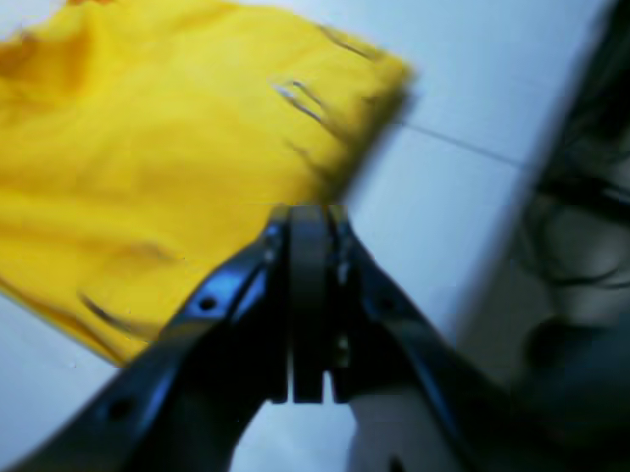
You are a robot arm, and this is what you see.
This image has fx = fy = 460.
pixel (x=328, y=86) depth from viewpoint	275 millimeters
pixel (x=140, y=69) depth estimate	291 millimeters
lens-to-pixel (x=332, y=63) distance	286 millimeters
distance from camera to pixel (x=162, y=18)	313 millimeters
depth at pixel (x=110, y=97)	280 millimeters
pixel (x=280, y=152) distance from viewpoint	251 millimeters
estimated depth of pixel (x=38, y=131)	267 millimeters
